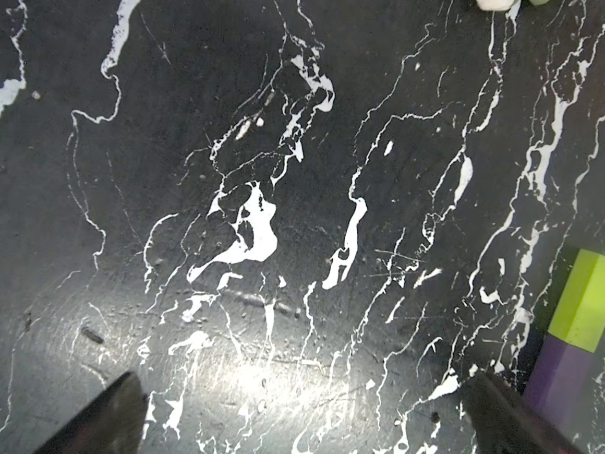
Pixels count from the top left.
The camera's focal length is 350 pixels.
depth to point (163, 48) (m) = 0.162
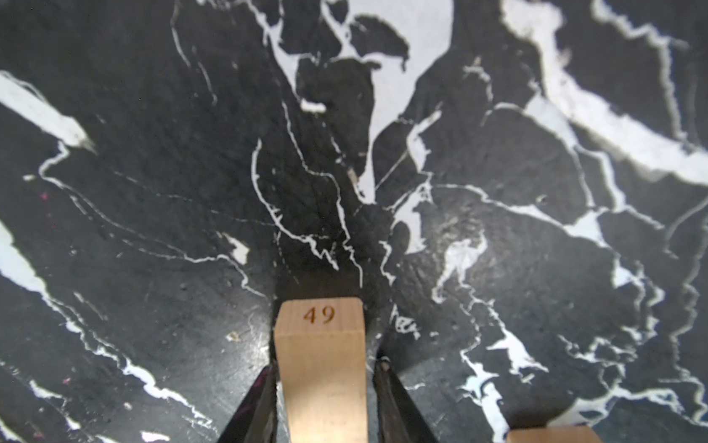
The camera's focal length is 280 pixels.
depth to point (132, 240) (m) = 0.078
